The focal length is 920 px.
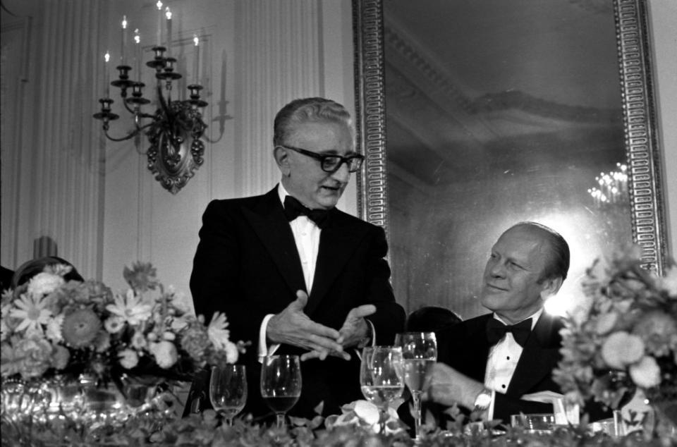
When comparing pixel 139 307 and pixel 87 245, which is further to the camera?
pixel 87 245

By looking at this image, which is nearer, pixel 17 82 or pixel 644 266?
pixel 644 266

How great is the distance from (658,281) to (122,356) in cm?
93

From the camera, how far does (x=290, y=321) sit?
2338 mm

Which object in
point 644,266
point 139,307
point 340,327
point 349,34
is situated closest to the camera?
point 139,307

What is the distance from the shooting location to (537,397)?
238cm

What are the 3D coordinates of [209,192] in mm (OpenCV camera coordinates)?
(-681, -165, 4820)

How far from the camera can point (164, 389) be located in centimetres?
185

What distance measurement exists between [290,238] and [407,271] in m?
1.63

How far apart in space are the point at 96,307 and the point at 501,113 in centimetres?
288

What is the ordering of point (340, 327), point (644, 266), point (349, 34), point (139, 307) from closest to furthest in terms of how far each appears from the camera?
point (139, 307) → point (340, 327) → point (644, 266) → point (349, 34)

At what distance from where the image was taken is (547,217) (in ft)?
13.4

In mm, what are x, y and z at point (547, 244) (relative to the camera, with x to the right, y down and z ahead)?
(684, 68, 3000)

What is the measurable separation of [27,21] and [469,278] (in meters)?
3.10

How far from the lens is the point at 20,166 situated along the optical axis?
5.35m

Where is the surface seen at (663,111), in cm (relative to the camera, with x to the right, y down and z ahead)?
(142, -49, 400)

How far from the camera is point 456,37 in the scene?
14.3 ft

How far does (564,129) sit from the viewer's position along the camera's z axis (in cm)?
409

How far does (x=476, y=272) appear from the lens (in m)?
4.19

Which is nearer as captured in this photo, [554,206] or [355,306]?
[355,306]

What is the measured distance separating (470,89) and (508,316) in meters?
1.63

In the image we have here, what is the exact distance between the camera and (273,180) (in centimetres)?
463

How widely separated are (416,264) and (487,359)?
145 cm
